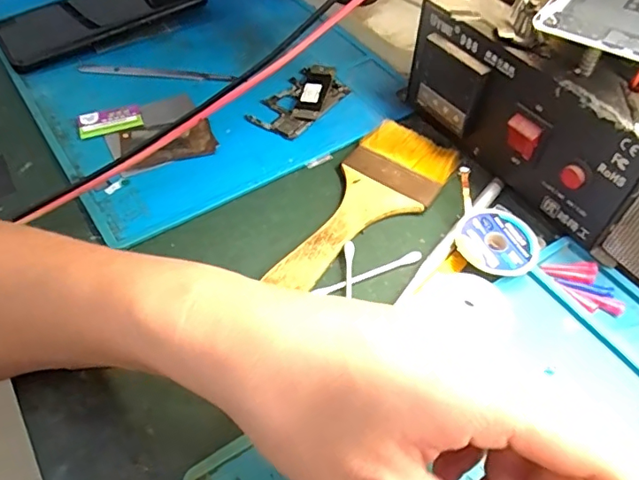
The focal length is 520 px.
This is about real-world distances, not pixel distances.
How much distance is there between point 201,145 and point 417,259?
16.4 centimetres

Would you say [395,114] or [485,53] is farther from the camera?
[395,114]

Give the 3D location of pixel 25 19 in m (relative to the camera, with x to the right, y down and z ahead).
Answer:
(-0.258, -0.193, 0.451)

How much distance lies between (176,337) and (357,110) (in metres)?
0.258

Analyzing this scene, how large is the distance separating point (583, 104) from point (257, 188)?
19.0cm

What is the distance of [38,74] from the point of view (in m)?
0.402

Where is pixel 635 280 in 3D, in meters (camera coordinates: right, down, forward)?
(0.175, 0.022, 0.284)

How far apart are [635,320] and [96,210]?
1.011 ft

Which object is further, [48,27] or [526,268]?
[48,27]

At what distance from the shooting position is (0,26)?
439 millimetres

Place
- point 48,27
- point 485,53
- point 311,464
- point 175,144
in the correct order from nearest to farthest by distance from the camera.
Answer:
point 311,464
point 485,53
point 175,144
point 48,27

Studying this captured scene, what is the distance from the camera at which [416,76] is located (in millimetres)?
342

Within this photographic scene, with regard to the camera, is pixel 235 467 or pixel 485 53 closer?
pixel 235 467

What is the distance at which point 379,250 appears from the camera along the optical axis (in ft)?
0.985

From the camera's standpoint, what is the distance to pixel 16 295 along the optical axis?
192 mm

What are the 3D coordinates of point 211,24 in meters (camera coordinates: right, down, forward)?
(-0.094, -0.189, 0.452)

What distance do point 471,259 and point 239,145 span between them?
0.172m

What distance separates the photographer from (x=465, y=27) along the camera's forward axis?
297 millimetres

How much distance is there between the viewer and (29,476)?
3.107 feet

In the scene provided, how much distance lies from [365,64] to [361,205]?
0.153 metres

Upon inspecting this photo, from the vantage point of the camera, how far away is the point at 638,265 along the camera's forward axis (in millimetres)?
279

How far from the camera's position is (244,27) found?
0.468 m

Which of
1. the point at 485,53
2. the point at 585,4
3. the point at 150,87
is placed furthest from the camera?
the point at 150,87
